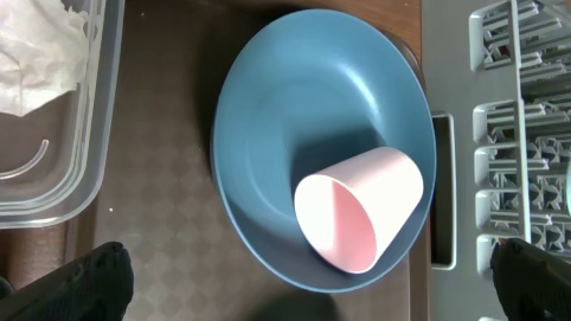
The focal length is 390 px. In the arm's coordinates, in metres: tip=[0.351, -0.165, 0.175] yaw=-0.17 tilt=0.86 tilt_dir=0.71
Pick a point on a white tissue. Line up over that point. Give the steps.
White tissue: at (7, 42)
Going straight down, the gripper lands at: (137, 215)
Error right in the image ≈ -0.070 m
Error up in the image ≈ 0.078 m
Image right, in the arm's axes = (cos(yaw), sin(yaw)) = (cos(-0.17), sin(-0.17)) = (0.986, -0.169)
Image up, in the arm's axes = (-sin(yaw), cos(yaw)) = (0.169, 0.986)
Move = error right × image right + error up × image up = -0.070 × (0.986, -0.169) + 0.078 × (0.169, 0.986) = (-0.056, 0.089) m
Target = tip + move = (0.351, -0.165) + (-0.056, 0.089) = (0.295, -0.076) m
Distance to move = √((-0.056)² + 0.089²) = 0.105 m
Lined up already (within 0.02 m)? 0.105 ≥ 0.02, so no
